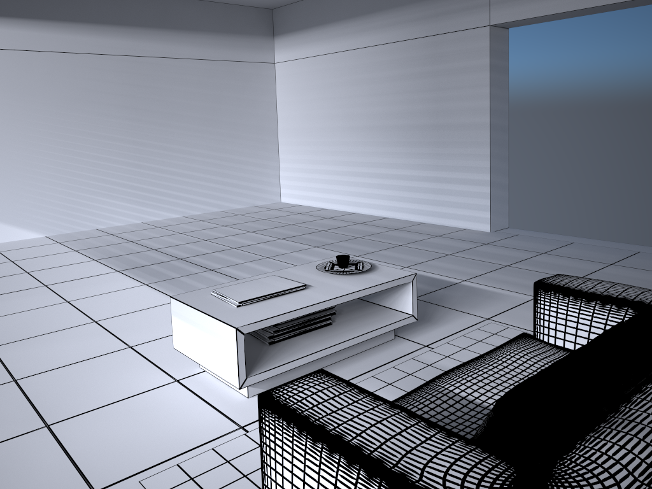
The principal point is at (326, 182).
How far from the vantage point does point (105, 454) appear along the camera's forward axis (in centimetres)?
219

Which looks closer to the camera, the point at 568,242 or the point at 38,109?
the point at 568,242

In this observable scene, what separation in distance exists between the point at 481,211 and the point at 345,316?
343 centimetres

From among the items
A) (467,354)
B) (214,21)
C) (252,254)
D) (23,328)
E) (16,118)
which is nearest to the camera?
(467,354)

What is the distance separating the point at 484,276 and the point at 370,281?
1.74 metres

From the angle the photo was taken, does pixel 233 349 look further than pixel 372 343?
No

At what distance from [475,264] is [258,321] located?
2.82 meters

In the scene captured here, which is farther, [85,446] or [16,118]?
[16,118]

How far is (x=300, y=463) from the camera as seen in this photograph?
137 centimetres

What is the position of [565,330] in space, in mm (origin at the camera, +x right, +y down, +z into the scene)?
(992, 615, 2321)

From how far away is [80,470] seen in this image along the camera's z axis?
2.10 metres

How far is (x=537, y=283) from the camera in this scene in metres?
2.41

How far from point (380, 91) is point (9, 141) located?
4483mm

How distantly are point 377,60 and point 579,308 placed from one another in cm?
537

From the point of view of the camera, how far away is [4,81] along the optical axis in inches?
254

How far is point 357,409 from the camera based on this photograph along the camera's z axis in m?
1.40

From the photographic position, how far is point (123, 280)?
472 centimetres

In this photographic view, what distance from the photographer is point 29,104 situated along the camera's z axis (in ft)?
21.8

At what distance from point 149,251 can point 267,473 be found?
181 inches

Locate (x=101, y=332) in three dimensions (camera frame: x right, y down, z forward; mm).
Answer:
(-1408, 945, 3521)

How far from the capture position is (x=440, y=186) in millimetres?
6624

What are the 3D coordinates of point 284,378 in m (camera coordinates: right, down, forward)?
(-0.20, 0.96, 2.74)

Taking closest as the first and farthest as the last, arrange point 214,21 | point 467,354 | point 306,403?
point 306,403
point 467,354
point 214,21
